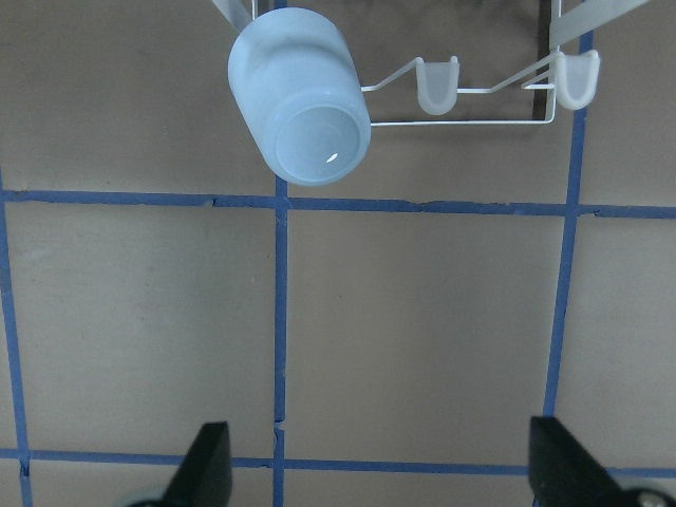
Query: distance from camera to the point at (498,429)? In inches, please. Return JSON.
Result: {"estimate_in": 17.4}
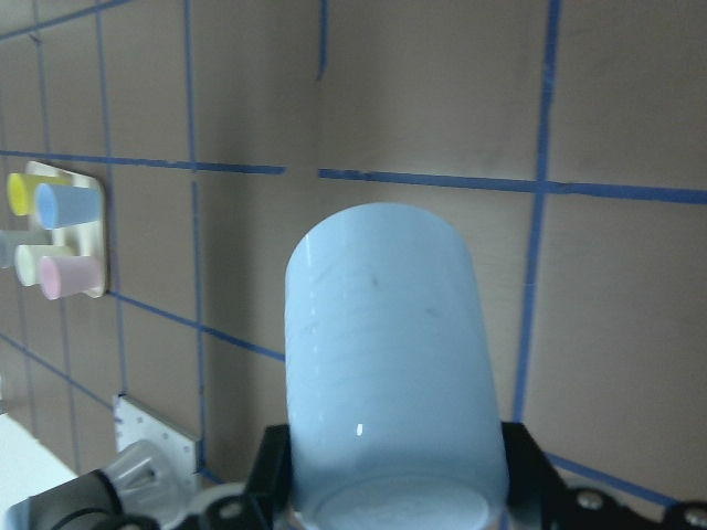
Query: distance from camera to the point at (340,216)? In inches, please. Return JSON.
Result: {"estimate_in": 6.6}
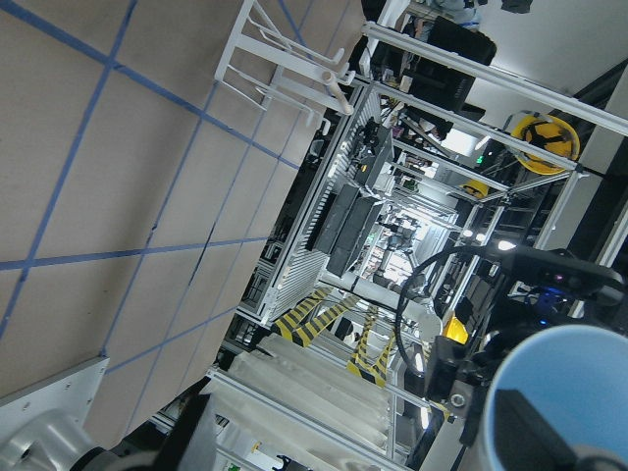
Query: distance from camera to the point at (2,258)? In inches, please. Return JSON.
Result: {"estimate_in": 18.7}
